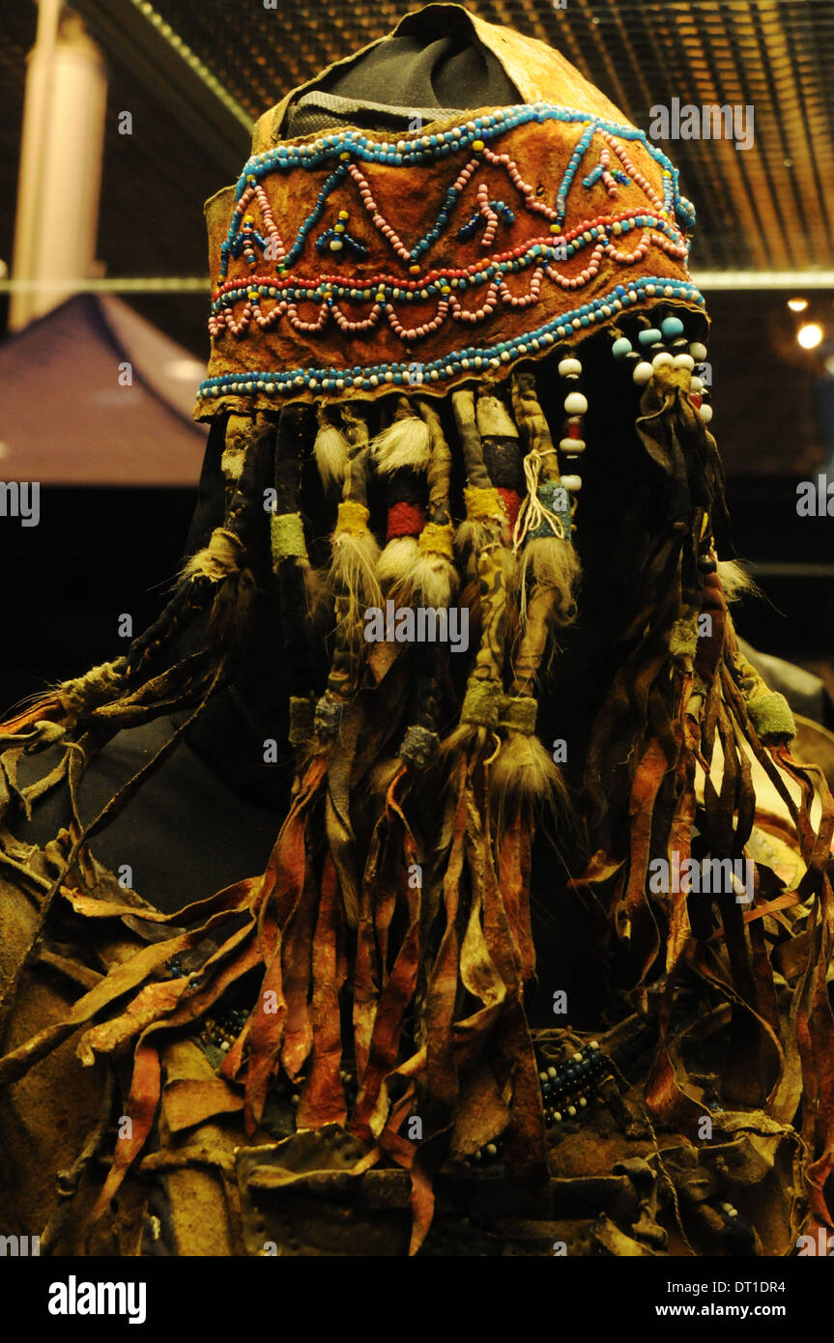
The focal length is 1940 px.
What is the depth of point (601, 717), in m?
0.74
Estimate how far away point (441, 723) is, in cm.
70.7
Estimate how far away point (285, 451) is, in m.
0.73
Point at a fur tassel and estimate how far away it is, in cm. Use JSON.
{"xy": [552, 572], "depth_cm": 69.1}
